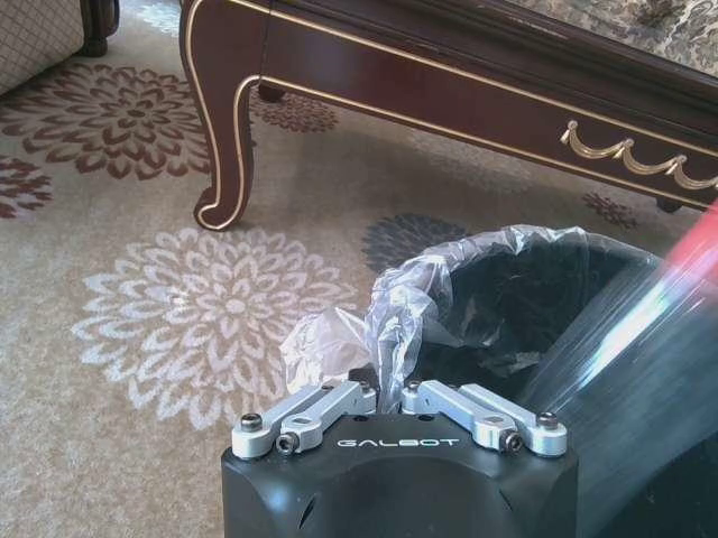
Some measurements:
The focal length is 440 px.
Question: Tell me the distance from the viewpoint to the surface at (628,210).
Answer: The surface at (628,210) is at a depth of 1.503 m.

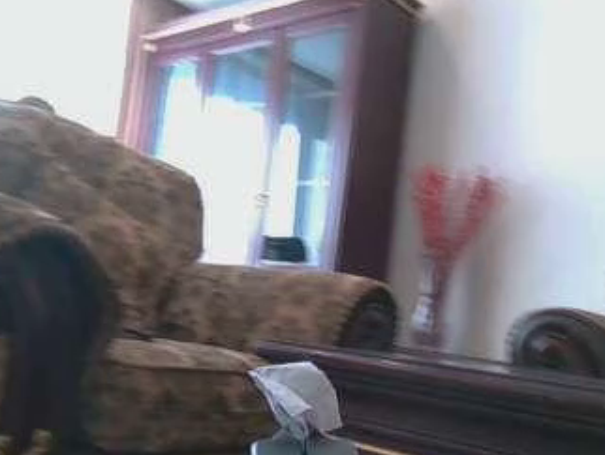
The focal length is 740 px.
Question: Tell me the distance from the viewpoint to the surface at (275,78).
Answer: The surface at (275,78) is at a depth of 3.302 m.

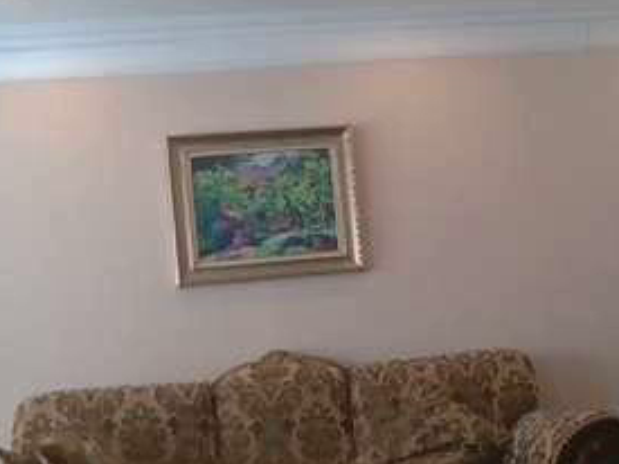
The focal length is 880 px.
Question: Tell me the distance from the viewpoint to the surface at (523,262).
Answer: The surface at (523,262) is at a depth of 3.690 m.

